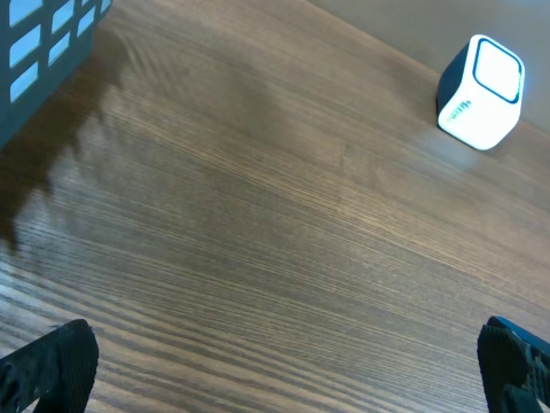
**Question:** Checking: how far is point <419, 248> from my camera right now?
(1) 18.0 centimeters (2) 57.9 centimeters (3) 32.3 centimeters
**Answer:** (3)

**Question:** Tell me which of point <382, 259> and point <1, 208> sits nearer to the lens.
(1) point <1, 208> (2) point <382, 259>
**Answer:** (1)

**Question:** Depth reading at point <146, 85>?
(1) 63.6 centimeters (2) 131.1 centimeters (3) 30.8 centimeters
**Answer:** (3)

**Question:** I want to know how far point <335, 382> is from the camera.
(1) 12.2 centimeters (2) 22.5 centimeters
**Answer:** (2)

